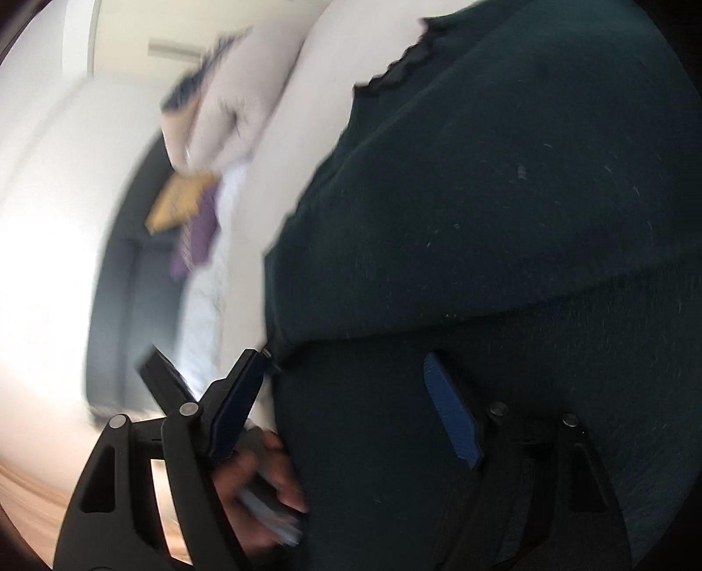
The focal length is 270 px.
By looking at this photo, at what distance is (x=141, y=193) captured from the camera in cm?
126.2

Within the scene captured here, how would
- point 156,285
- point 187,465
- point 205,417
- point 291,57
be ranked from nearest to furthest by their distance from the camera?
point 187,465 < point 205,417 < point 291,57 < point 156,285

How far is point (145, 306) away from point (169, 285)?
0.216 metres

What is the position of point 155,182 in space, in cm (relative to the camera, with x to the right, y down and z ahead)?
(-120.0, -62.1, 129.7)

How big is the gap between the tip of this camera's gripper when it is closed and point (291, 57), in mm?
895

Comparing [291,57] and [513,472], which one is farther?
[291,57]

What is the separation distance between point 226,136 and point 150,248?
3.348ft

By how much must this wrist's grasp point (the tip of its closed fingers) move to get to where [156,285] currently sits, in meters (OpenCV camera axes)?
(-1.140, -0.022, 1.204)

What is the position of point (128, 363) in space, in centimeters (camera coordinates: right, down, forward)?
(-138.1, 50.5, 124.1)

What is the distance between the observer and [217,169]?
869 millimetres

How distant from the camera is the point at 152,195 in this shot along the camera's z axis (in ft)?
4.218

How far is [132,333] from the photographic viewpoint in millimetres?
1272

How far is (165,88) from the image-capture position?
60.74 inches

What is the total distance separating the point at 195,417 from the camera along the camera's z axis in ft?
0.216

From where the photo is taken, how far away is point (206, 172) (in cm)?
94.2

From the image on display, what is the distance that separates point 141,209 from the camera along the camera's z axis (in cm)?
126.2

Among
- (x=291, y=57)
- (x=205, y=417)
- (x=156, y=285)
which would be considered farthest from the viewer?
(x=156, y=285)

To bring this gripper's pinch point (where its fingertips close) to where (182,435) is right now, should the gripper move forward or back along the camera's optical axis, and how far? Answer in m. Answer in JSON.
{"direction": "back", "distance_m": 0.072}

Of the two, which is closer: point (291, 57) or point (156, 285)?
point (291, 57)

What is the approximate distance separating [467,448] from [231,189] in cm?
91.7

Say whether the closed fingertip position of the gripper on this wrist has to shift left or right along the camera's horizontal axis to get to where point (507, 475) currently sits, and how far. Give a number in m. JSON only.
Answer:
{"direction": "right", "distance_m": 0.045}

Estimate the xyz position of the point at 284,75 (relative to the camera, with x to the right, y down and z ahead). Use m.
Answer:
(-0.187, -0.600, 0.607)

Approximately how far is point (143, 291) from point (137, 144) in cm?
116.6

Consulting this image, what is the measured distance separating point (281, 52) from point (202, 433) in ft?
3.009

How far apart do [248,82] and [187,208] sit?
813 millimetres

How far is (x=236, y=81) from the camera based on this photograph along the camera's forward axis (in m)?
0.527

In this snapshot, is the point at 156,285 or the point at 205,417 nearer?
the point at 205,417
